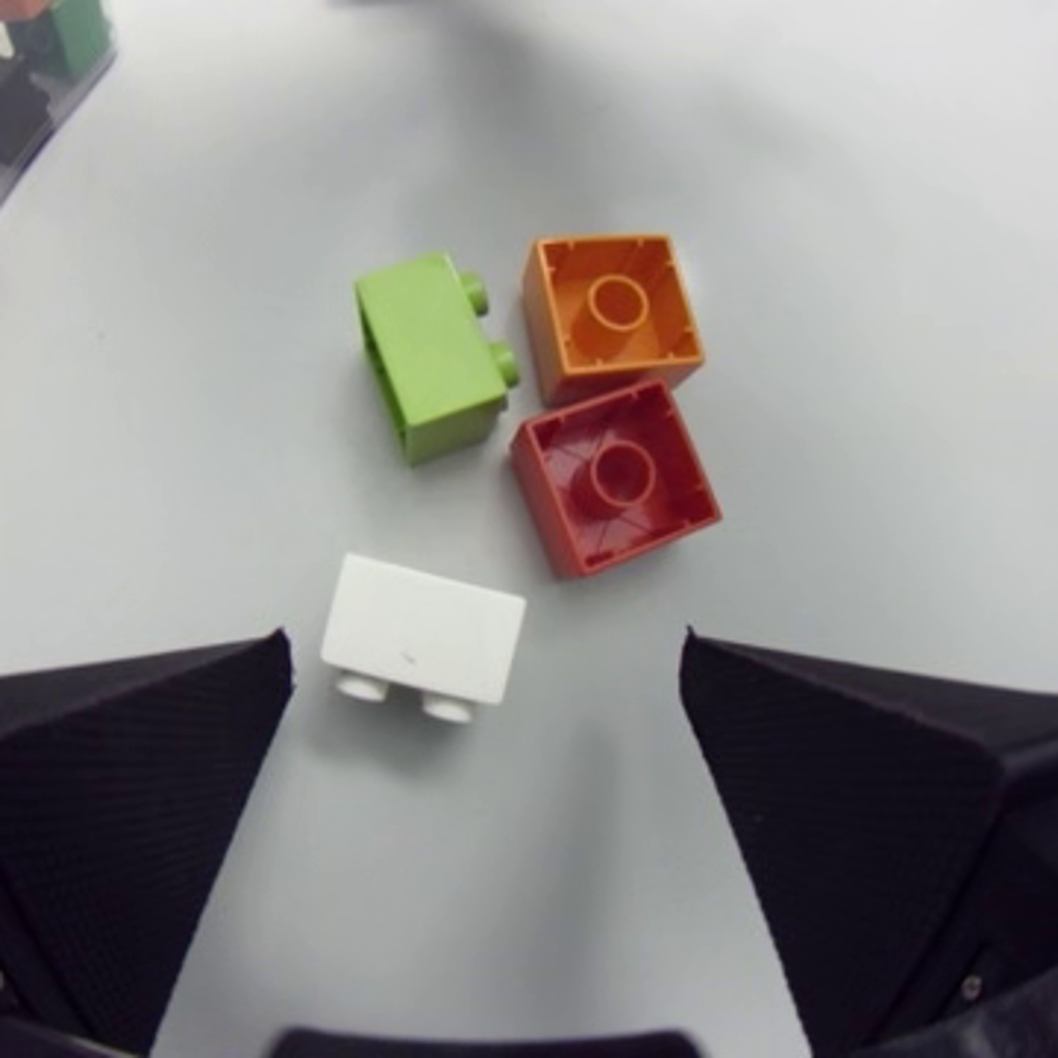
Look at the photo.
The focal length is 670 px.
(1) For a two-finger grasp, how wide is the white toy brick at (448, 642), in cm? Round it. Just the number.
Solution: 2
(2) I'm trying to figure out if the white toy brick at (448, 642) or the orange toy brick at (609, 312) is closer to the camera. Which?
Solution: white toy brick
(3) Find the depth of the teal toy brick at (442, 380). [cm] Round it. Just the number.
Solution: 12
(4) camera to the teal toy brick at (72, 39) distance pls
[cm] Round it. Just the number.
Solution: 14
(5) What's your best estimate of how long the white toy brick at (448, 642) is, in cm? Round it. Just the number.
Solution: 3
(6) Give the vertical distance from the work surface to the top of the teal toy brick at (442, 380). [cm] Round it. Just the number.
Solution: 3
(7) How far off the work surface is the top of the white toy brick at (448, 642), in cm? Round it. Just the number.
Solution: 3
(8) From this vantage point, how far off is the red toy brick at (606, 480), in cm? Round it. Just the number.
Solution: 14
